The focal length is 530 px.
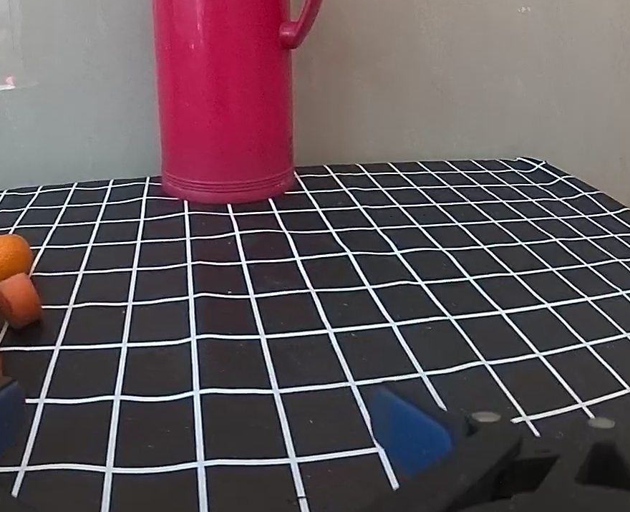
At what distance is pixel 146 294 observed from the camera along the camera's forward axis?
330mm

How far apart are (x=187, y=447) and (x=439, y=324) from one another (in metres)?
0.170

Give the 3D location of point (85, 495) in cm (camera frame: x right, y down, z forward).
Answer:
(-8.7, 9.7, 18.3)

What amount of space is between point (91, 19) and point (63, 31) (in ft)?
0.111

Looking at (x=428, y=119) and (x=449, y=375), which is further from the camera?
(x=428, y=119)

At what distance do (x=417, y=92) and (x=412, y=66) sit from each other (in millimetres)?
31

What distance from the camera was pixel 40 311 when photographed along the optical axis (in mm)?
285

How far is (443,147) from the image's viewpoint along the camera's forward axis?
2.141 feet

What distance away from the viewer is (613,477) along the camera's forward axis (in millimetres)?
75

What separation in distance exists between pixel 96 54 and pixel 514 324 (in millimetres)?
481

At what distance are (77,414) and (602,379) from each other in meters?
0.281

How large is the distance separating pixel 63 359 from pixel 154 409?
7.0 cm

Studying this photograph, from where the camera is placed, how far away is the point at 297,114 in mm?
591

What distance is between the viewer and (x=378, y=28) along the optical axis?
57.4cm

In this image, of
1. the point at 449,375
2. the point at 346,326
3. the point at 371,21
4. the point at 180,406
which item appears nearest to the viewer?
the point at 180,406

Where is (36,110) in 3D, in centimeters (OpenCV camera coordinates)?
(-30.1, -16.4, 51.5)

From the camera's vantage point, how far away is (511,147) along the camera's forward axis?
67.7cm

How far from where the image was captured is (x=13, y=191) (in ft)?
1.637

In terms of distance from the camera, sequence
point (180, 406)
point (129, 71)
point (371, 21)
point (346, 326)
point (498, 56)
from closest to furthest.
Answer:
point (180, 406), point (346, 326), point (129, 71), point (371, 21), point (498, 56)

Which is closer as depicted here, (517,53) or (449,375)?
(449,375)

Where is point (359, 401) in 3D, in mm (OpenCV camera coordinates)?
(23, 70, 253)

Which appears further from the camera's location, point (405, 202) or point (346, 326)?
point (405, 202)

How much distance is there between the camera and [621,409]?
0.803 feet
